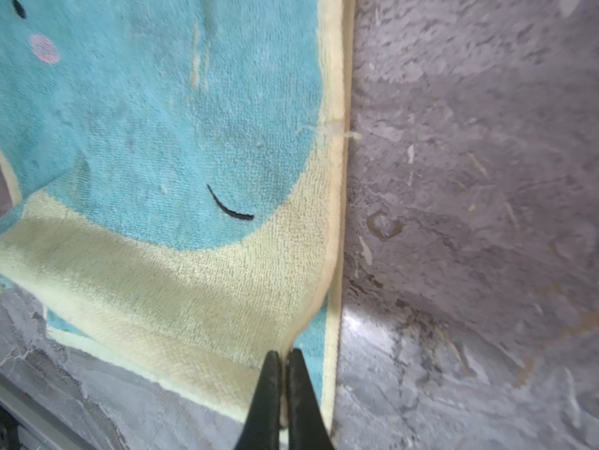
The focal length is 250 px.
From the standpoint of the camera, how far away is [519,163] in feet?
0.308

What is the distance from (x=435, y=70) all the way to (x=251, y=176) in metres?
0.083

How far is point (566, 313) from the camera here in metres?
0.098

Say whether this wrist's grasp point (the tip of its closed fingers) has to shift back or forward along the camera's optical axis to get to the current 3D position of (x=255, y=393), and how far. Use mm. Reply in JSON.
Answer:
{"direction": "back", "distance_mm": 24}

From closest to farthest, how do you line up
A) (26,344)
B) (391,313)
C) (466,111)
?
(466,111) < (391,313) < (26,344)

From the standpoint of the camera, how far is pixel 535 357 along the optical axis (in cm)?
10.4

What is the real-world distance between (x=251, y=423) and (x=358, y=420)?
0.311 ft

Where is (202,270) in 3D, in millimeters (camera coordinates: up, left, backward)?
(-23, 52, -131)

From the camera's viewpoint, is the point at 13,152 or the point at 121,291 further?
the point at 13,152

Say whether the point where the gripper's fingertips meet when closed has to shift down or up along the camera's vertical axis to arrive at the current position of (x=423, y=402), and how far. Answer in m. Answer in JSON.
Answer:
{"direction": "down", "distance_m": 0.027}

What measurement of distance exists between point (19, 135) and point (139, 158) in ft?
0.350

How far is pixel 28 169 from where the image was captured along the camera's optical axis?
0.159 metres

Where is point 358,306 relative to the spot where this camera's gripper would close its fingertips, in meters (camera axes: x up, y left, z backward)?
(0.013, -0.035, -0.027)

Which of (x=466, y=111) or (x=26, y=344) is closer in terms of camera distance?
(x=466, y=111)

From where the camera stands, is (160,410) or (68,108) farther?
(160,410)

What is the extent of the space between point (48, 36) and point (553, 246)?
0.260 meters

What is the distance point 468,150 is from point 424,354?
0.269ft

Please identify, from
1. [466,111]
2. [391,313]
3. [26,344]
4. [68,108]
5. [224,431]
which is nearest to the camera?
[466,111]

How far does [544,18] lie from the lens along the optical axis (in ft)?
0.280

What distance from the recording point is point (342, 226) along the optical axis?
0.377ft

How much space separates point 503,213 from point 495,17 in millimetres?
63

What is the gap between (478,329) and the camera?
10.8 centimetres

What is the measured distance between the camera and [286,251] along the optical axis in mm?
121

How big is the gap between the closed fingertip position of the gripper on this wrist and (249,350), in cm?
2.8

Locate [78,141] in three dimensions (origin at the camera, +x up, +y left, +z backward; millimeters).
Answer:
(47, 132, -140)

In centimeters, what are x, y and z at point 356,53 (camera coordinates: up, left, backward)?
(6.5, -2.3, -10.2)

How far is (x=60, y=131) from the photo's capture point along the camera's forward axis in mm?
144
